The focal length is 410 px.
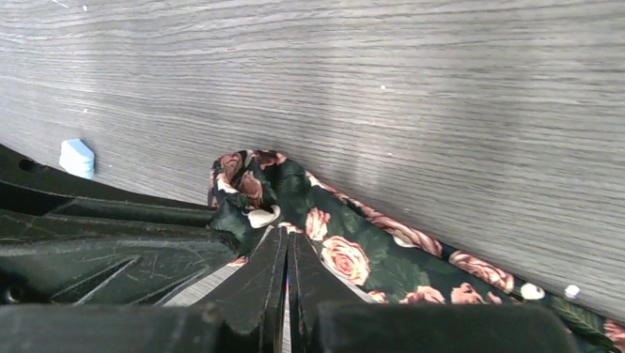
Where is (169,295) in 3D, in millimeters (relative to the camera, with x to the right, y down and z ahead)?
(-58, 48, 160)

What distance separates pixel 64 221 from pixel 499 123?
15.1 centimetres

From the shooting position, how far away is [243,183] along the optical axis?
182 mm

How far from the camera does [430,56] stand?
14.6 centimetres

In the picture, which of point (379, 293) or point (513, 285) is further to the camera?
point (379, 293)

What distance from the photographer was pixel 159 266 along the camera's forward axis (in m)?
0.149

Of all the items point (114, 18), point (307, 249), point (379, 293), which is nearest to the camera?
point (307, 249)

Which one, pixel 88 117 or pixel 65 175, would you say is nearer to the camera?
pixel 65 175

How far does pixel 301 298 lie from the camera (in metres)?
0.084

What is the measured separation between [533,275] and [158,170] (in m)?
0.216

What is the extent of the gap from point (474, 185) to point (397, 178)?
29 millimetres

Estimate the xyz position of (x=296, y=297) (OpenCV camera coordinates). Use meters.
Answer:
(-0.003, 0.026, 0.086)

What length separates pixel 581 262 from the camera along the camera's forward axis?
0.439 ft

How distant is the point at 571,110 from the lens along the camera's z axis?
0.414 ft

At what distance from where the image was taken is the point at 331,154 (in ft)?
0.592

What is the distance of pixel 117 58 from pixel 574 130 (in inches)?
9.81

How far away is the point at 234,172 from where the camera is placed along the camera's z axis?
0.608 ft

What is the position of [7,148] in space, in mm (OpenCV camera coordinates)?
(-117, -11, 149)

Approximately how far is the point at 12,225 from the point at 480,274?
0.533 feet

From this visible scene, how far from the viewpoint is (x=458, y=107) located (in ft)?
0.475

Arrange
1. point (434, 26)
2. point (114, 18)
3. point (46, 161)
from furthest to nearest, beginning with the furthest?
point (46, 161)
point (114, 18)
point (434, 26)

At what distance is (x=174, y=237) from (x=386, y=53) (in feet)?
0.340

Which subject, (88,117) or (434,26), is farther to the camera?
(88,117)
